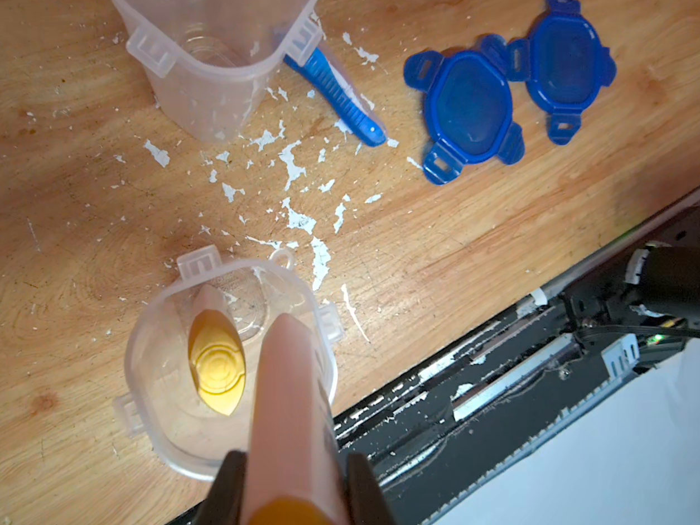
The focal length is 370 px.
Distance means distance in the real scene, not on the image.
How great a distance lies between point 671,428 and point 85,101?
632mm

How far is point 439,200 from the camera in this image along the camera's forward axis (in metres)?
0.335

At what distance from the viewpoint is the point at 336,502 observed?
0.071 metres

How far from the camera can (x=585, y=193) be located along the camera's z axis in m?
0.396

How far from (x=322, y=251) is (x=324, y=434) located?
212mm

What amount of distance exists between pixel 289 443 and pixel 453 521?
13.81 inches

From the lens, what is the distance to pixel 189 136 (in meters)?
0.252

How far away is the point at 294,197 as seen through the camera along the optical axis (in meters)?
0.285

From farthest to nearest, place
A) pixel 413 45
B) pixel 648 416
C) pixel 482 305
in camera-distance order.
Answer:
pixel 648 416 > pixel 482 305 > pixel 413 45

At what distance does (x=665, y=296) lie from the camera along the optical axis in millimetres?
387

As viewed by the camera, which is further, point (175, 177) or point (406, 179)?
point (406, 179)

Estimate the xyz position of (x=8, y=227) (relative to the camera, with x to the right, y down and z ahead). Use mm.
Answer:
(-219, -21, 212)

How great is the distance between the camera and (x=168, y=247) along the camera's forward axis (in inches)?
9.88

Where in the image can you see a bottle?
(286, 387)

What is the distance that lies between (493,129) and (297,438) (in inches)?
12.81

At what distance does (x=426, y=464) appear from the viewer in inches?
13.59

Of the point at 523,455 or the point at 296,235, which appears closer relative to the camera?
the point at 296,235

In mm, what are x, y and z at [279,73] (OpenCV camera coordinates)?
(-54, -132, 275)
